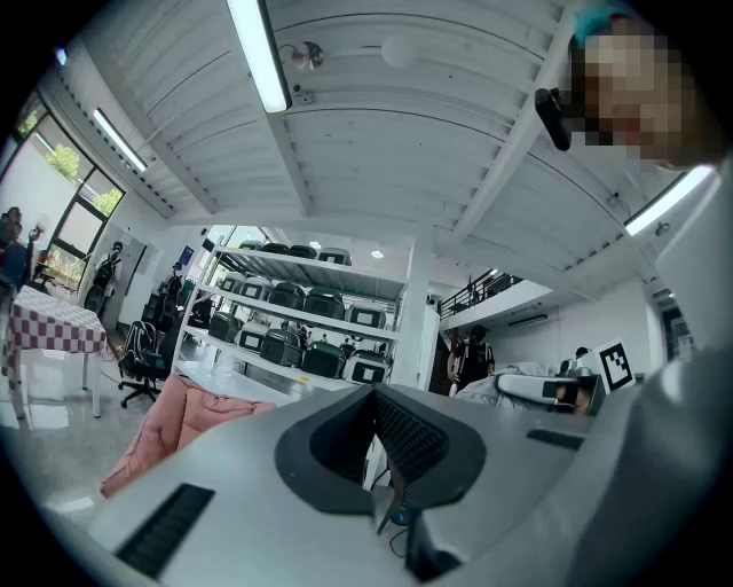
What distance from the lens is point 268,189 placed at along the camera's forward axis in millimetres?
1872

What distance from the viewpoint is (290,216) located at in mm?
2074

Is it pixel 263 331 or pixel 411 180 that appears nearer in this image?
pixel 263 331

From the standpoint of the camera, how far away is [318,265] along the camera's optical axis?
1289 mm

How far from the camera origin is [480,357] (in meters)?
1.81

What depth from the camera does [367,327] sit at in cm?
114.1

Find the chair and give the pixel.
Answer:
[142, 362]

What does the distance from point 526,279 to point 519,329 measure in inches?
98.79

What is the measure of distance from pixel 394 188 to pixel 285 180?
1.13 m

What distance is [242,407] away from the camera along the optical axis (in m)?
0.68

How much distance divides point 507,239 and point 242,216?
3752 mm

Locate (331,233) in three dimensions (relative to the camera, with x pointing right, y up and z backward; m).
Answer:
(-0.486, 0.789, -2.117)

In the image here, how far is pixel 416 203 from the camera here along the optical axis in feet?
5.62

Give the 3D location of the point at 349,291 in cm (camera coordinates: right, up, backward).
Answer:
(-20.7, 3.1, -180.9)

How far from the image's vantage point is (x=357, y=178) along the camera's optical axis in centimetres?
157.3

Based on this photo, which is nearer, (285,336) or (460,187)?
(285,336)

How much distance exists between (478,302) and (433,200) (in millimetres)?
4001
